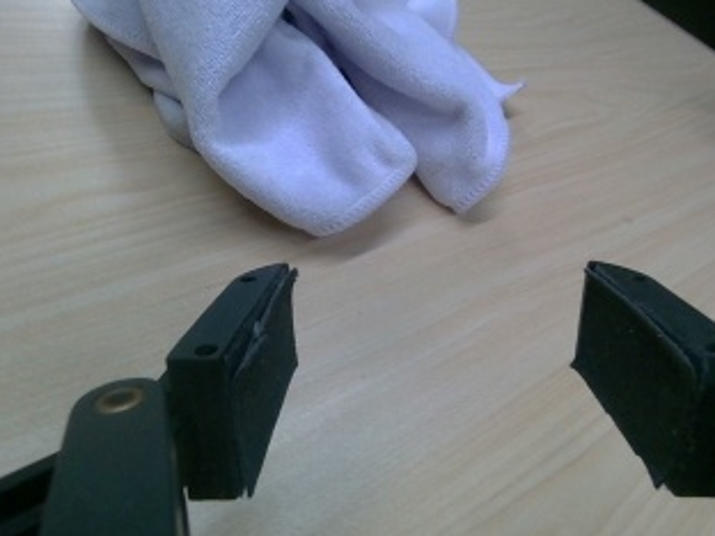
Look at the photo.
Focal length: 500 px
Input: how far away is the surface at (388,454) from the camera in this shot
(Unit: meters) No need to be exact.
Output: Estimated at 0.15 meters.
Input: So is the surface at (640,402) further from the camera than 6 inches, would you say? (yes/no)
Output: no
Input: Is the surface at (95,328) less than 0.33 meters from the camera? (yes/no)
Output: yes
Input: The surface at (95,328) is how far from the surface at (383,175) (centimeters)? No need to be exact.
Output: ~12 centimeters
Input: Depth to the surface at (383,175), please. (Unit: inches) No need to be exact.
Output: It's 8 inches away.
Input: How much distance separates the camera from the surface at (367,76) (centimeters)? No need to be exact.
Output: The depth is 23 centimeters.
